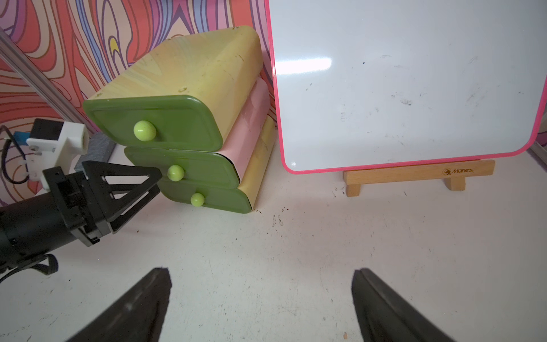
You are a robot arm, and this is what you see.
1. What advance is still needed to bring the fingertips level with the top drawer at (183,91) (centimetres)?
Estimated 15.6 centimetres.
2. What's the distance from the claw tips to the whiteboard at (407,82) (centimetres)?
31.6 centimetres from the fingertips.
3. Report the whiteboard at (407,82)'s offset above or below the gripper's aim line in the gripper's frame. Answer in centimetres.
Move the gripper 7.1 centimetres up.
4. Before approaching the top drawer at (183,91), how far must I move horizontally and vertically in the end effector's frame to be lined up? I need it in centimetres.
The gripper should go 8.8 centimetres to the left and 6.7 centimetres up.
